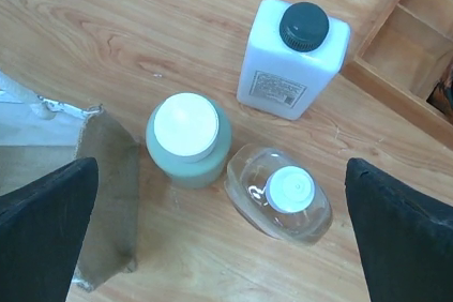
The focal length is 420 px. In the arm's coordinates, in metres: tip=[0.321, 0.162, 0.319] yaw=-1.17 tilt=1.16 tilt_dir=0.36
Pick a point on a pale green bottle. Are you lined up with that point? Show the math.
Pale green bottle: at (186, 138)
Where the gripper would land if it went straight down: (209, 214)
Offset right in the picture ≈ -0.018 m
Offset up in the picture ≈ 0.045 m
Picture right, in the arm's axes = (cos(yaw), sin(yaw)) = (cos(-1.17), sin(-1.17)) = (0.390, -0.921)
Picture up, in the arm's axes = (-sin(yaw), cos(yaw)) = (0.921, 0.390)
Move = offset right * picture right + offset up * picture up = -0.018 * (0.390, -0.921) + 0.045 * (0.921, 0.390) = (0.034, 0.034) m
Target = tip + move = (0.321, 0.162) + (0.034, 0.034) = (0.355, 0.196) m
Length of the move = sqrt(0.034^2 + 0.034^2) = 0.048 m
Lined up (within 0.02 m)? 0.048 >= 0.02, so no
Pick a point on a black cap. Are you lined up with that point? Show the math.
Black cap: at (304, 26)
Where the gripper would land if it went straight down: (209, 214)
Offset right in the picture ≈ 0.066 m
Offset up in the picture ≈ 0.124 m
Picture right, in the arm's axes = (cos(yaw), sin(yaw)) = (cos(-1.17), sin(-1.17)) = (0.390, -0.921)
Picture up, in the arm's axes = (-sin(yaw), cos(yaw)) = (0.921, 0.390)
Move = offset right * picture right + offset up * picture up = 0.066 * (0.390, -0.921) + 0.124 * (0.921, 0.390) = (0.140, -0.012) m
Target = tip + move = (0.321, 0.162) + (0.140, -0.012) = (0.461, 0.150) m
Length of the move = sqrt(0.140^2 + (-0.012)^2) = 0.141 m
Lined up (within 0.02 m)? 0.141 >= 0.02, so no
